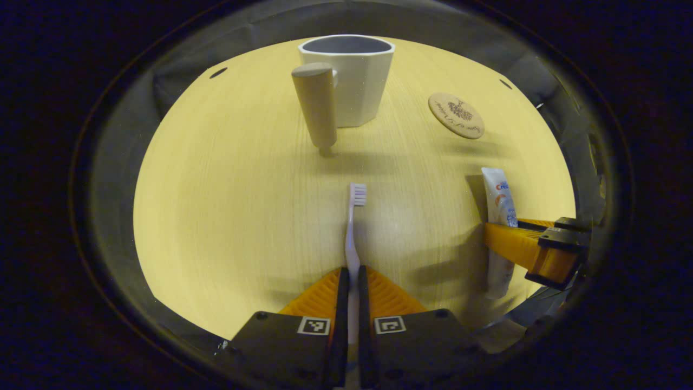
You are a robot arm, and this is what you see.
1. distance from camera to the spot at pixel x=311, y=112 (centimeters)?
9.5
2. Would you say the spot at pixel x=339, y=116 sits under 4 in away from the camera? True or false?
false
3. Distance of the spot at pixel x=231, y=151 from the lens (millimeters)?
162
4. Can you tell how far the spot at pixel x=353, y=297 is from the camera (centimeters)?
11.6
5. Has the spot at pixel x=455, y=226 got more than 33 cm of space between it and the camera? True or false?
false
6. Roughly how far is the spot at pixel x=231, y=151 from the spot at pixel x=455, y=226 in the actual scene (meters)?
0.263
